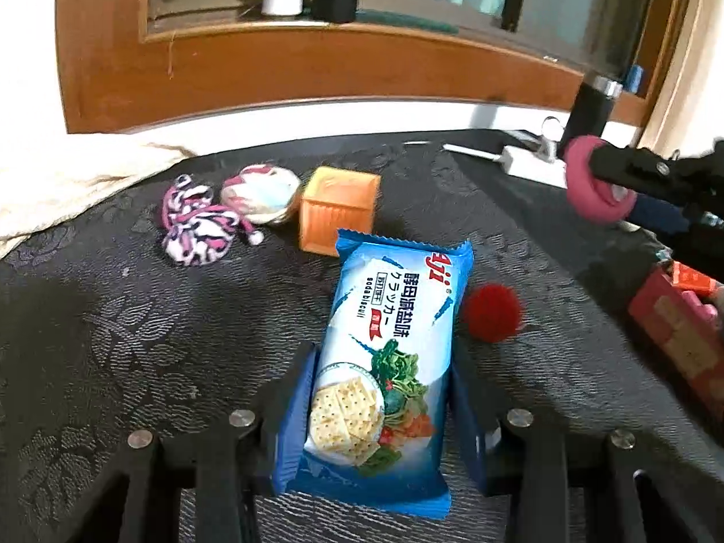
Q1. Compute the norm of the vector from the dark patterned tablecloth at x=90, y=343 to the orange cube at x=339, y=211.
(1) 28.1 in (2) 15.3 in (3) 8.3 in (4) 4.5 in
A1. 3

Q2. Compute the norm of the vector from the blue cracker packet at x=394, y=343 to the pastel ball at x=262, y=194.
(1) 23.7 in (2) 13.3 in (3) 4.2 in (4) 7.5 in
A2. 4

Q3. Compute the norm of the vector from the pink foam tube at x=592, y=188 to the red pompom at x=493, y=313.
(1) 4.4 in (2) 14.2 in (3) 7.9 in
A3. 1

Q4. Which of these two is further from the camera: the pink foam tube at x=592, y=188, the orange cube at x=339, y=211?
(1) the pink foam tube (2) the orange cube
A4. 2

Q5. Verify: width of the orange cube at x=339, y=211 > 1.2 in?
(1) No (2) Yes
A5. 2

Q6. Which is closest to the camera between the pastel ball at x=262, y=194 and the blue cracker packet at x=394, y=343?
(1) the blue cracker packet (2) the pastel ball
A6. 1

